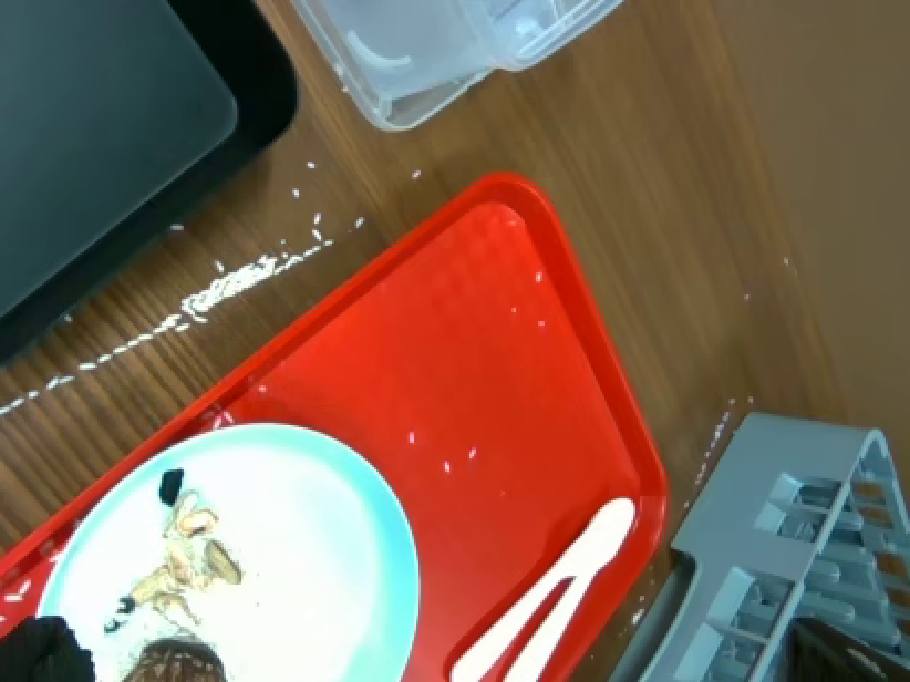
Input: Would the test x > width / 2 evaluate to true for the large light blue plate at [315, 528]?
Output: no
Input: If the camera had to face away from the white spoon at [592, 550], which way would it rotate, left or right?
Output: left
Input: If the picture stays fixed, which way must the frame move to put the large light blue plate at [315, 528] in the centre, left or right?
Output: left
